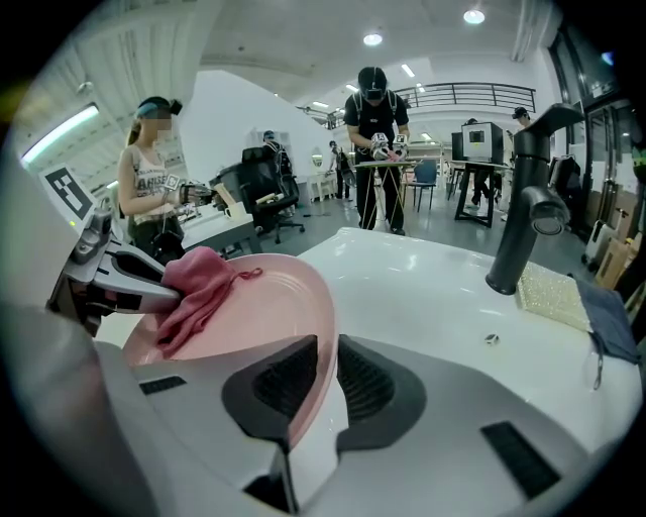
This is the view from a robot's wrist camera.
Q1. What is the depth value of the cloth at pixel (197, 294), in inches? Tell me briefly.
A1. In this image, the depth of the cloth at pixel (197, 294) is roughly 6.0 in.

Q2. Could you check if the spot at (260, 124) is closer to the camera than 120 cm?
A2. No

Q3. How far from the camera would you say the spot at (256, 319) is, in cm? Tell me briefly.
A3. The estimated depth of the spot at (256, 319) from the camera is 14.8 cm.

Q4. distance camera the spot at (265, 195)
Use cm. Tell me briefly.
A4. The spot at (265, 195) has a depth from the camera of 176.9 cm.

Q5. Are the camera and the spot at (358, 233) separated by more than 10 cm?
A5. Yes

